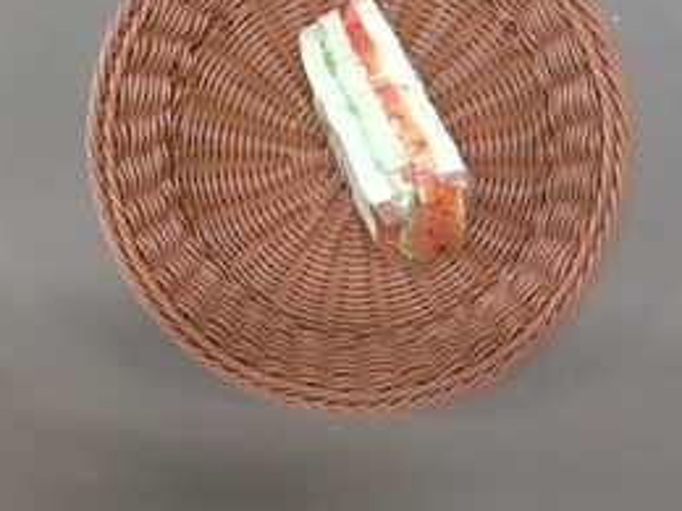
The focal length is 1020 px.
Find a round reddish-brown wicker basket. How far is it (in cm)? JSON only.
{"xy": [240, 237], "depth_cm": 61.0}
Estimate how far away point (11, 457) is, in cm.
67.0
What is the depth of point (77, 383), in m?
0.654
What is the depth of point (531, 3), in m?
0.547
